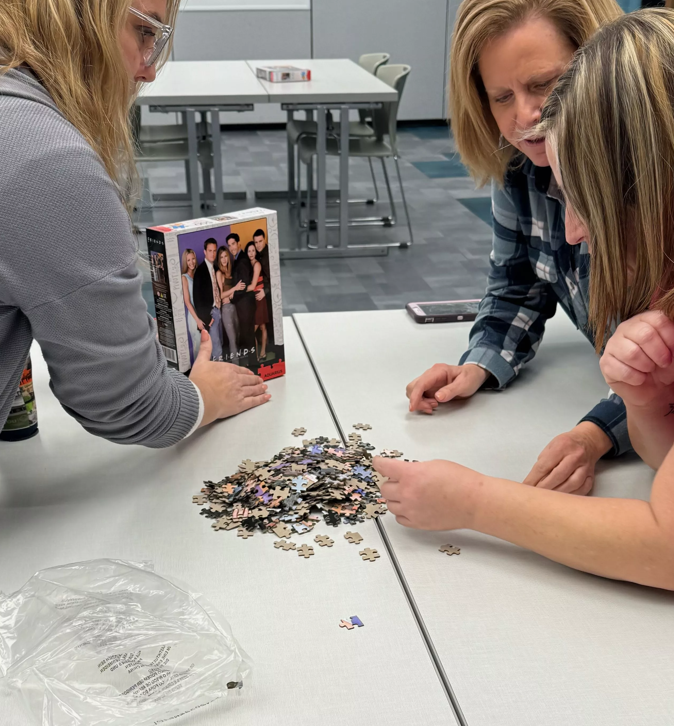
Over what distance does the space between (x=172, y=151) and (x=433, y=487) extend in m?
4.92

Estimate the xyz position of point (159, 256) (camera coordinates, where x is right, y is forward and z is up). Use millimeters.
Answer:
(-296, 1577, 176)

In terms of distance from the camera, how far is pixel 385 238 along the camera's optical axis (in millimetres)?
5733

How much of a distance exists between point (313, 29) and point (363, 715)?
27.6ft

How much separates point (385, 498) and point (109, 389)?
1.33ft

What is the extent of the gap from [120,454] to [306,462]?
1.00 ft

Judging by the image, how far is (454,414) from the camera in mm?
1638

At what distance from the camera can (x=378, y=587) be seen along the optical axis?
1.16m

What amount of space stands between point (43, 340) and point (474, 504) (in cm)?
60

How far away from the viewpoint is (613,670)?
39.8 inches

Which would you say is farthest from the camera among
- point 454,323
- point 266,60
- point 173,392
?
point 266,60

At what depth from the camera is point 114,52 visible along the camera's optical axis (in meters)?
1.30

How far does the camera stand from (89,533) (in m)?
1.28

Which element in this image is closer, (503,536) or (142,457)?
(503,536)

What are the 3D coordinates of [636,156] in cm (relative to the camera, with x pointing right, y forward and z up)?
(35, 110, 24)

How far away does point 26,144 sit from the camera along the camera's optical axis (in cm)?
110

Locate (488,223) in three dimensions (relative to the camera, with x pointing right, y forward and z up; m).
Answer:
(0.95, 5.95, 0.87)

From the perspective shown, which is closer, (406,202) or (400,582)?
(400,582)

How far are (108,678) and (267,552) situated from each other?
0.31 meters

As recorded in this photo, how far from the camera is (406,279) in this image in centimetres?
502

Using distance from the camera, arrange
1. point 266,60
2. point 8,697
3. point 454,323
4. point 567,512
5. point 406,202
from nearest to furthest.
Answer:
point 8,697 < point 567,512 < point 454,323 < point 406,202 < point 266,60

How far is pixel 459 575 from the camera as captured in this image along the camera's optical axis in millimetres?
1184

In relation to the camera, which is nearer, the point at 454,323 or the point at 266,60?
the point at 454,323
